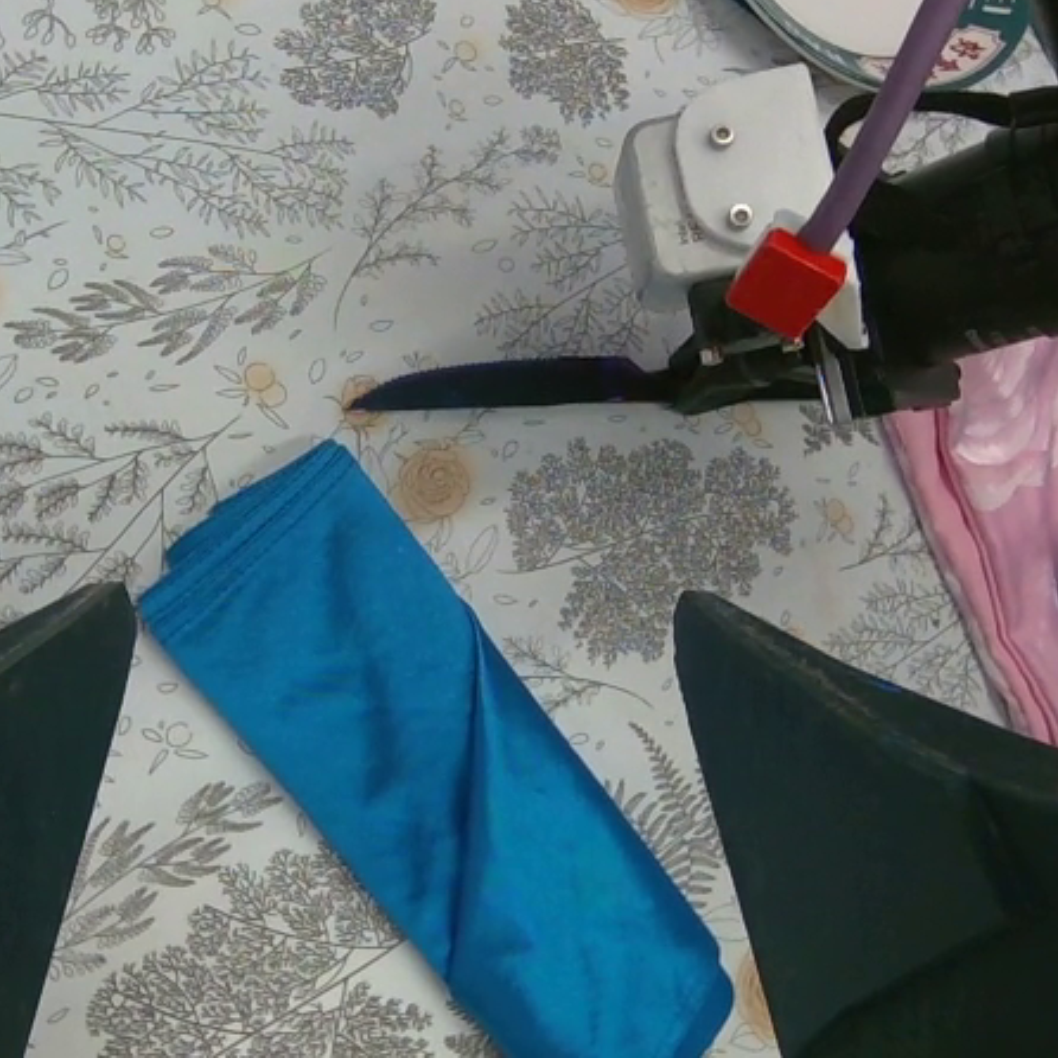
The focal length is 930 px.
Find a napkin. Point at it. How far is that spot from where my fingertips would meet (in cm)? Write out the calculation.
Where the fingertips would meet: pixel (400, 610), depth ~ 14.9 cm
Napkin: pixel (302, 606), depth ~ 30.9 cm
Ahead = object depth - fingertip depth = 30.9 - 14.9 = 16.0 cm
Right of the fingertips ~ -3.4 cm
Down from the fingertips ~ 1.8 cm
Distance = sqrt(ahead**2 + right**2 + down**2) = sqrt(16.0**2 + (-3.4)**2 + 1.8**2) = 16.5 cm
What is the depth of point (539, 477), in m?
0.359
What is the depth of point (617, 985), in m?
0.313
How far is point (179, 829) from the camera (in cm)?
30.3
